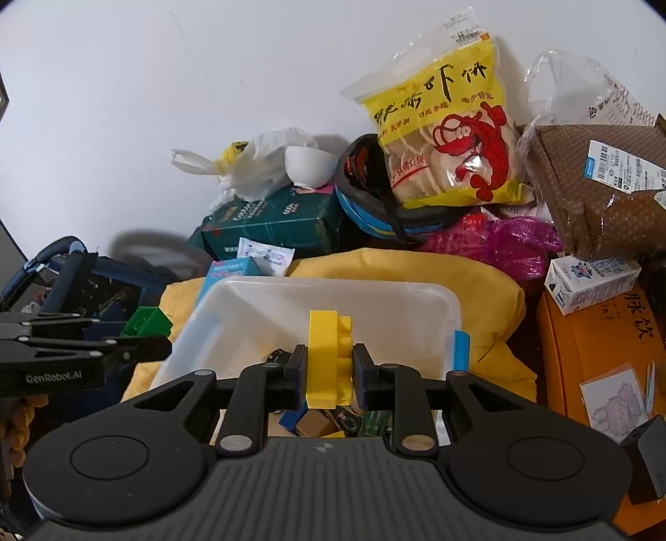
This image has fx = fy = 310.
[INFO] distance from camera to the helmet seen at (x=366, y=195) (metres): 0.437
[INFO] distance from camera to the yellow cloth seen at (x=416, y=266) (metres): 0.392
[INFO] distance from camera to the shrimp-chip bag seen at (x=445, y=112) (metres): 0.361
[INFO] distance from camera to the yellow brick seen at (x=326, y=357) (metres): 0.126
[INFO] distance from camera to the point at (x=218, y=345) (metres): 0.346
